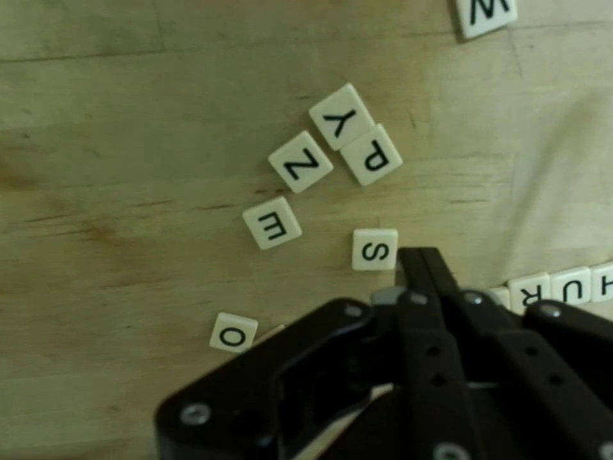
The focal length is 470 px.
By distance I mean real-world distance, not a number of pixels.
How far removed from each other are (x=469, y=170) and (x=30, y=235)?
0.590 feet

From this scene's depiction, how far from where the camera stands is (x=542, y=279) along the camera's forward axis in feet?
0.680

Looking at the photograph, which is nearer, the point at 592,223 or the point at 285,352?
the point at 285,352

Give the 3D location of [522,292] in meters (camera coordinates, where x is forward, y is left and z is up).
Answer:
(0.210, -0.099, -0.029)

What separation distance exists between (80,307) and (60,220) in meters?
0.043

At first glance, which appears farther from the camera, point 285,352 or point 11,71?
point 11,71

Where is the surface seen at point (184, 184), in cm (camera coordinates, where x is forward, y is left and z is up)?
(18.8, 4.8, 1.8)

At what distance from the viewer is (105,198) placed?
190 mm

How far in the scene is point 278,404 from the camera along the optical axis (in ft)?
0.310

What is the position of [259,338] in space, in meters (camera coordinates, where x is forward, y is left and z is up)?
(0.222, 0.022, -0.051)

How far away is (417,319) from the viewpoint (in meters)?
0.115

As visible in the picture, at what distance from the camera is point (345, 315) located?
116mm

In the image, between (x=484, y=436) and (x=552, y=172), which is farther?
(x=552, y=172)

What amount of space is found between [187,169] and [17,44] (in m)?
0.068

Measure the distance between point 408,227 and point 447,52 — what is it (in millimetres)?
71

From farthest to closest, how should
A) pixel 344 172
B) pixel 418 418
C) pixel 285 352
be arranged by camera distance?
1. pixel 344 172
2. pixel 285 352
3. pixel 418 418

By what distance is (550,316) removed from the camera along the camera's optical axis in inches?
4.46

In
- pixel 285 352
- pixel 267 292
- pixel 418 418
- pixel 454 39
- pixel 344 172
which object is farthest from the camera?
pixel 267 292

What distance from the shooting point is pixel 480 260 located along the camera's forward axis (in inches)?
8.12

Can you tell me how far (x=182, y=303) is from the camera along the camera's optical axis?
8.37 inches

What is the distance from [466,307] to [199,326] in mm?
136

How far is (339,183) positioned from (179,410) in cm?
11.9

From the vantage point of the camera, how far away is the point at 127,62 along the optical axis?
0.548 feet
